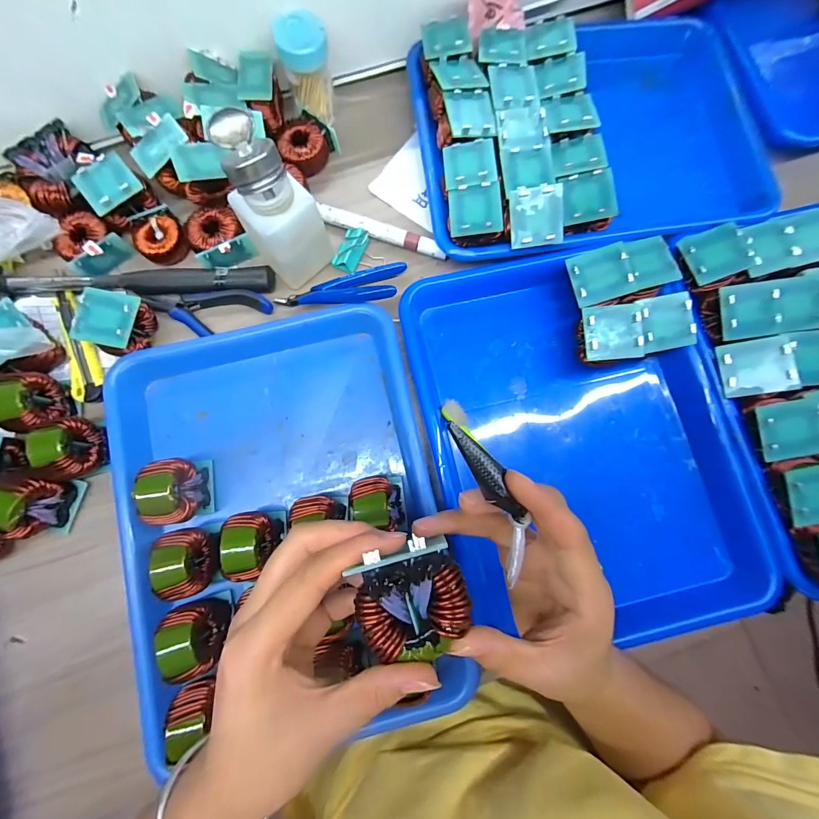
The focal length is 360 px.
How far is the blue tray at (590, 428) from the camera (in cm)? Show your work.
Edges: (533, 259), (638, 646)
Physical size ~ 35.7 cm
Size in pixels = sqrt((638 - 533)**2 + (646 - 259)**2) = 401 px
Distance = focal length * physical size / size in pixels = 360 * 35.7 / 401 = 32.0 cm
